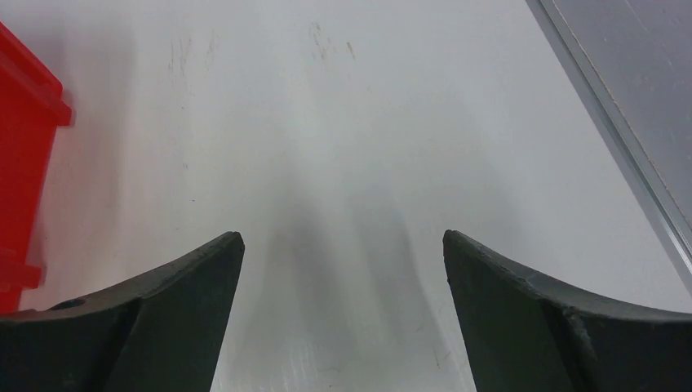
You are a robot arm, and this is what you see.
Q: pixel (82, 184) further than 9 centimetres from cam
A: yes
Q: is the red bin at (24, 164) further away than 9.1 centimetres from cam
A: yes
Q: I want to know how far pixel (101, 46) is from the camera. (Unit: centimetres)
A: 22.0 centimetres
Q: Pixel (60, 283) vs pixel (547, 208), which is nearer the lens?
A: pixel (60, 283)
